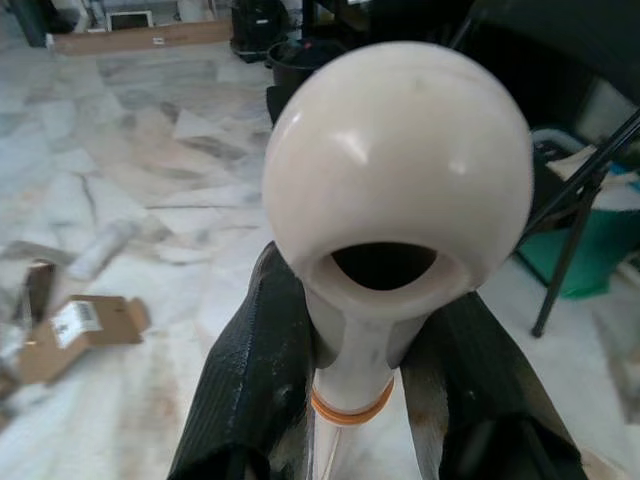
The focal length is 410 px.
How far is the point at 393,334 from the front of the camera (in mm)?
67

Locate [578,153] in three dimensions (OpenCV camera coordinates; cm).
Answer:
(64.5, -22.3, 102.5)

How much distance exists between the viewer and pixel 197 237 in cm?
110.8

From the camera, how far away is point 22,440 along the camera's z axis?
0.76 m

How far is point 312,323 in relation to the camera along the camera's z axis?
0.232 feet

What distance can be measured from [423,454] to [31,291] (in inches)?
44.17

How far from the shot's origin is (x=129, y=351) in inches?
34.07

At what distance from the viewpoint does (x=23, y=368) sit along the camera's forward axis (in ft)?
2.75

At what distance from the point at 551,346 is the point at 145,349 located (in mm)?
884

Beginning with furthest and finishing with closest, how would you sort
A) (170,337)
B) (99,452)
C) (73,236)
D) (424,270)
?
(73,236) > (170,337) > (99,452) > (424,270)

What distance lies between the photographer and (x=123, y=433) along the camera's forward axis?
766 millimetres

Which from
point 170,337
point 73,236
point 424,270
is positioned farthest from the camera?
point 73,236

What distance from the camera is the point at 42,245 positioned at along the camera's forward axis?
3.533ft

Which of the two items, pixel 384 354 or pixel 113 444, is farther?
pixel 113 444

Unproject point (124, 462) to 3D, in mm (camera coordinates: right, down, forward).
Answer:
(-361, 401, 737)

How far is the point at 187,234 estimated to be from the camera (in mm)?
1118

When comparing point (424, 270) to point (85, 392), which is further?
point (85, 392)

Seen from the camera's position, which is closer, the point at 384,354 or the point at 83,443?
the point at 384,354

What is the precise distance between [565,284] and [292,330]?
107.4 centimetres

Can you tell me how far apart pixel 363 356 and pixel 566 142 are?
122.1 cm

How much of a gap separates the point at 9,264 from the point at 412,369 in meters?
1.25

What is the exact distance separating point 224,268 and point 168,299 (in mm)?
151

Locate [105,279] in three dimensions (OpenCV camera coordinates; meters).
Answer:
(-0.535, 0.093, 0.998)
